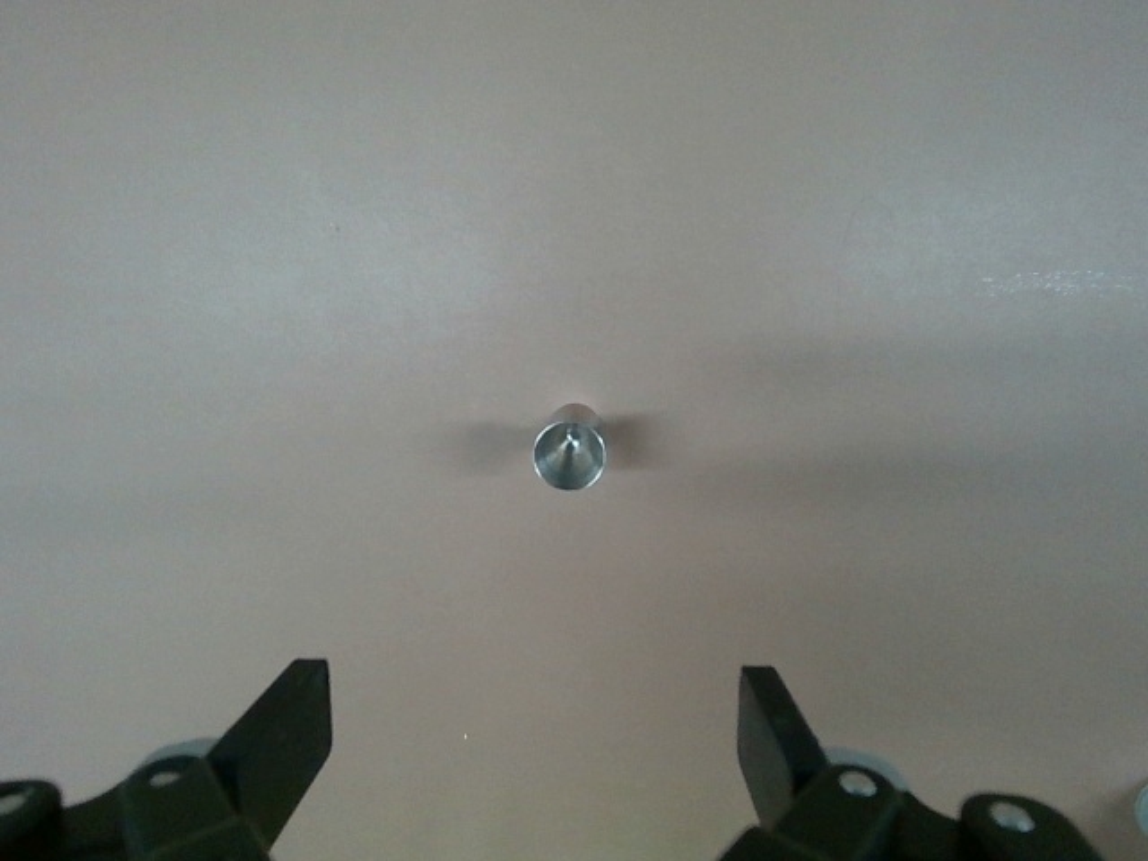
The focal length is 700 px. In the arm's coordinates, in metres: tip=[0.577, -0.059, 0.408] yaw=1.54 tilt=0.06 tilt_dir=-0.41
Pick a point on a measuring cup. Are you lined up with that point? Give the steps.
Measuring cup: pixel (569, 451)
Going straight down, the gripper lands at: (575, 461)
Gap right in the image ≈ -0.004 m
Gap up in the image ≈ 0.007 m
Image right, in the arm's axes = (cos(yaw), sin(yaw)) = (cos(1.54), sin(1.54)) = (0.031, 1.000)
Image up, in the arm's axes = (-sin(yaw), cos(yaw)) = (-1.000, 0.031)
Move = gap right · image right + gap up · image up = -0.004 · (0.031, 1.000) + 0.007 · (-1.000, 0.031) = (-0.007, -0.004) m
Target = tip + move = (0.577, -0.059) + (-0.007, -0.004) = (0.570, -0.063) m
Length of the move = √((-0.007)² + (-0.004)²) = 0.008 m
Lined up (within 0.02 m)? 0.008 < 0.02, so yes
